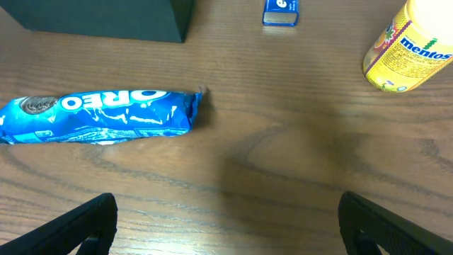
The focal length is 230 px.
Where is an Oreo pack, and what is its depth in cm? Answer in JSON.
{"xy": [95, 116], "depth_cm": 18.3}
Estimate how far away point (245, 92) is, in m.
0.235
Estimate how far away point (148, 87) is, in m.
0.242
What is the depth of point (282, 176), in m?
0.201
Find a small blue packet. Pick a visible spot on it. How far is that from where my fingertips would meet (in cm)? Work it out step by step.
Where the fingertips would meet: at (223, 210), depth ≈ 9.5 cm
Small blue packet: at (281, 11), depth ≈ 24.7 cm
Ahead = object depth − fingertip depth = 24.7 − 9.5 = 15.2 cm
Right of the fingertips ≈ 6.2 cm
Down from the fingertips ≈ -15.9 cm
Distance = √(ahead² + right² + down²) = √(15.2² + 6.2² + (-15.9)²) = 22.9 cm
